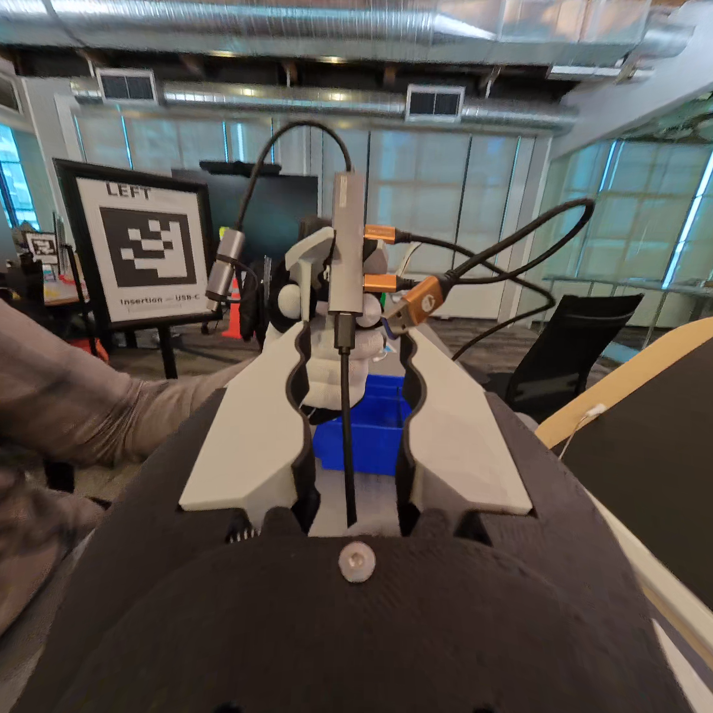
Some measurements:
depth to the surface at x=80, y=166 ... 2 ft
the surface at x=364, y=98 ↔ the surface at x=104, y=2 distance ... 8 ft
range to the surface at x=53, y=132 ... 13 ft
sensor-to-surface at x=364, y=98 distance ... 12 ft
